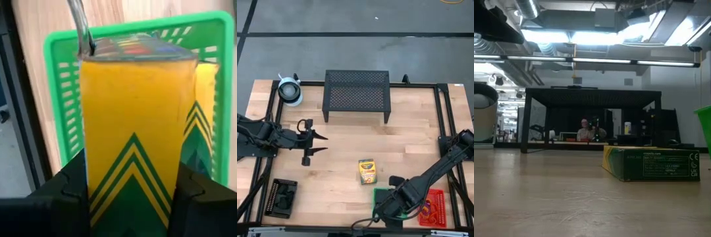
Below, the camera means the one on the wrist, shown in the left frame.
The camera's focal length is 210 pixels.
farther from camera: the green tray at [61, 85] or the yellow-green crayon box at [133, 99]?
the green tray
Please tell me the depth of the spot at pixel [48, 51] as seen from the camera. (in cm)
around 14.1 centimeters
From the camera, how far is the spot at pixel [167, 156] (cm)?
around 6.4 centimeters
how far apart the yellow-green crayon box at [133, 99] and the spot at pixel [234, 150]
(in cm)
around 18.0 centimeters
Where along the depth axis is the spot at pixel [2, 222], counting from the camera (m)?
around 0.034 meters
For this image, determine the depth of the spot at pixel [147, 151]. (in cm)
around 6.3 centimeters
